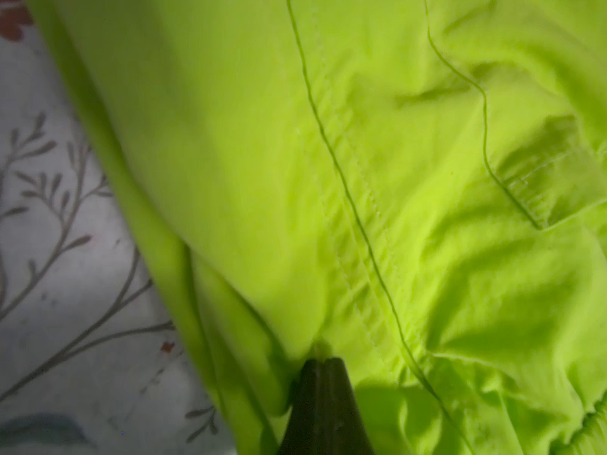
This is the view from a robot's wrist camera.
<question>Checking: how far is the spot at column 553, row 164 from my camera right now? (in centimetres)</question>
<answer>The depth is 10.9 cm.</answer>
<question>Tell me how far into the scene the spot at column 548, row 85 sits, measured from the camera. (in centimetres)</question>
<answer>It's roughly 11.4 cm from the lens.</answer>
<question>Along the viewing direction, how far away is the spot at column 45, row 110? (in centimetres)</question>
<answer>7.8 cm, roughly.</answer>
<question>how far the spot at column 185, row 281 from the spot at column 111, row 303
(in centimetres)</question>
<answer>My estimate is 2.2 cm.</answer>
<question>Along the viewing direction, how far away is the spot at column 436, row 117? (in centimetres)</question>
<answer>The spot at column 436, row 117 sits about 9.9 cm away.</answer>
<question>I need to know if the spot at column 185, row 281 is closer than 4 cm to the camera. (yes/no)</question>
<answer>No</answer>
